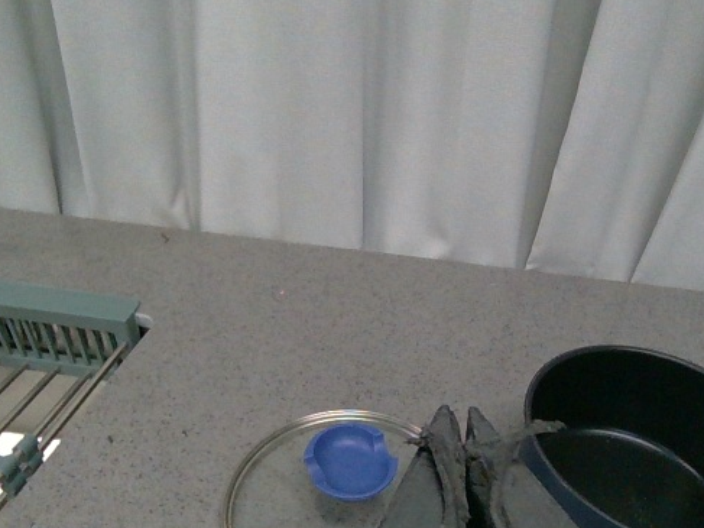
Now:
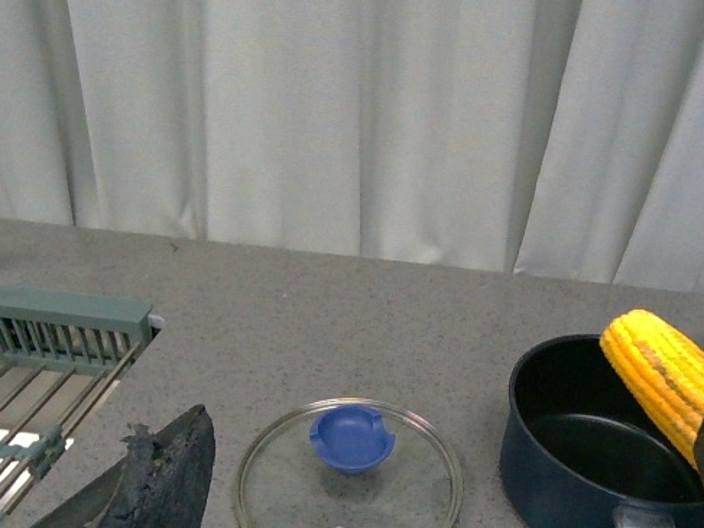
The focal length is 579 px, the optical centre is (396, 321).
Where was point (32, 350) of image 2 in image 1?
[13, 349]
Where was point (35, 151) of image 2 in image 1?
[17, 135]
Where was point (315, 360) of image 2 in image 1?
[313, 366]
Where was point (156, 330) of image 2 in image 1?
[144, 329]
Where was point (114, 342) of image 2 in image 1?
[100, 341]
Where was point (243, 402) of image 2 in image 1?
[234, 413]
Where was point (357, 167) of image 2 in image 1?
[360, 155]
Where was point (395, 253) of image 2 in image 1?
[399, 247]
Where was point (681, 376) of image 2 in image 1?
moved
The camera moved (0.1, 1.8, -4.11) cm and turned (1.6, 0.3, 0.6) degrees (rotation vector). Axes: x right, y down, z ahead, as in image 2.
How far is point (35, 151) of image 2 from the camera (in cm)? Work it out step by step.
In image 1: (17, 135)
Lens distortion: small
Without the rotation = (17, 135) rotated by (-1.6, -0.3, -0.6) degrees = (14, 156)
Parallax in x = 14 - 35 = -21 px
Pixels from centre = 14 - 396 = -382 px
Depth = (focal length * move right - pixels from centre * move ahead) / parallax = (579 * 0.1 - (-382) * (-4.11)) / (-21) = (57.9 - 1570.02) / (-21) = -1512.12 / (-21) = 72.0 cm
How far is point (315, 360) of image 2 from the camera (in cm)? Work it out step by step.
In image 1: (313, 366)
Lens distortion: small
Without the rotation = (313, 366) rotated by (-1.6, -0.3, -0.6) degrees = (310, 383)
Parallax in y = 383 - 360 = 23 px
Pixels from centre = 383 - 321 = 62 px
Depth = (focal length * move down - pixels from centre * move ahead) / parallax = (579 * 1.8 - 62 * (-4.11)) / 23 = (1042.2 - (-254.82)) / 23 = 1297.02 / 23 = 56.4 cm
